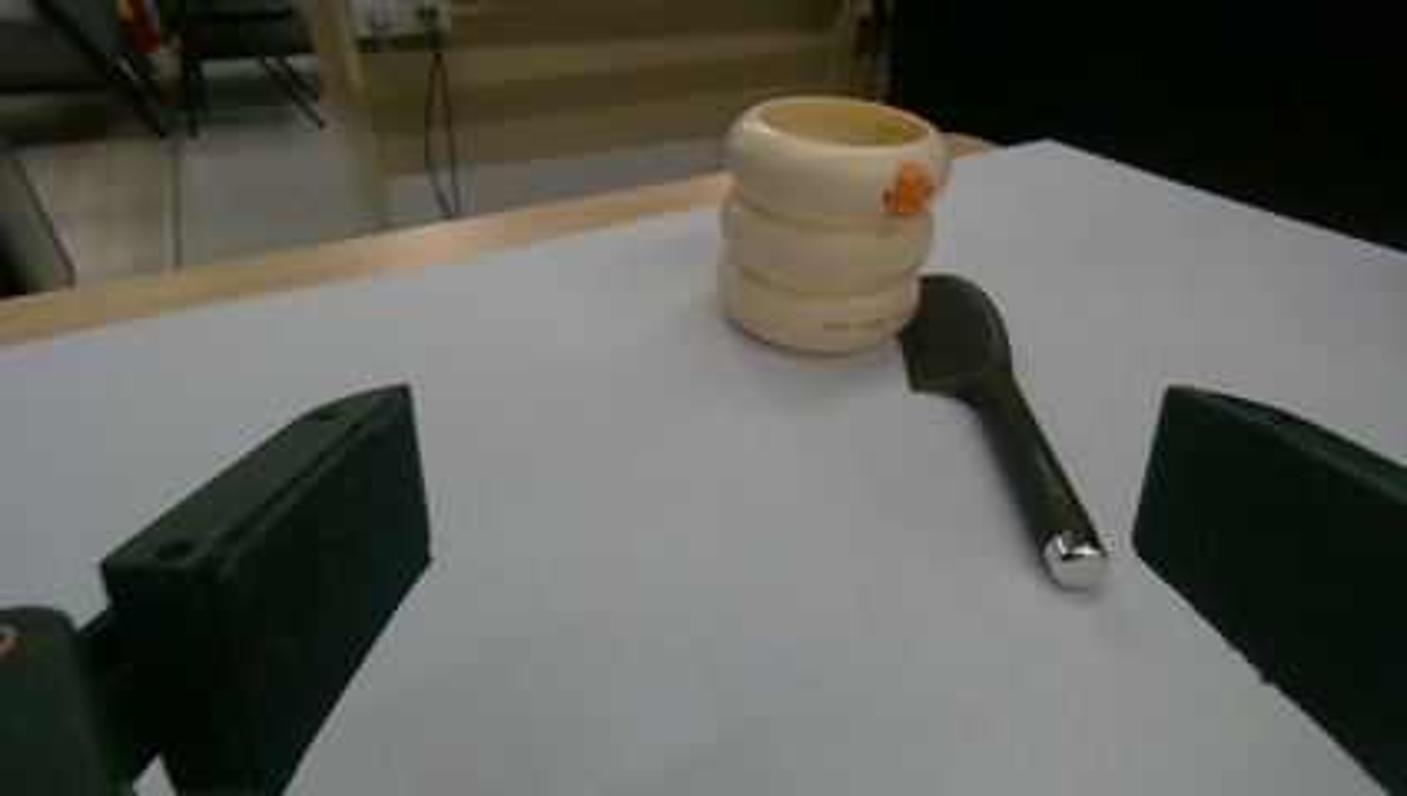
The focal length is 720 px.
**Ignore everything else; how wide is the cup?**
9.6cm

